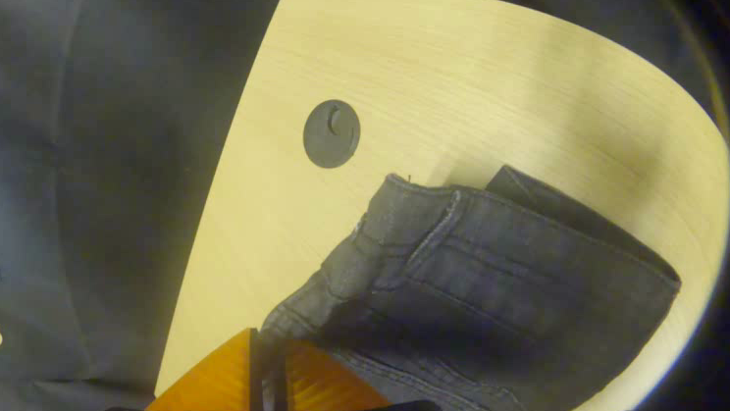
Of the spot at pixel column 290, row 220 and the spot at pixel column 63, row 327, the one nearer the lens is the spot at pixel column 290, row 220.
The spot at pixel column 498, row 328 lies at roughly 15.1 cm from the camera.
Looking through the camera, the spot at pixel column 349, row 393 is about 8.7 cm away.
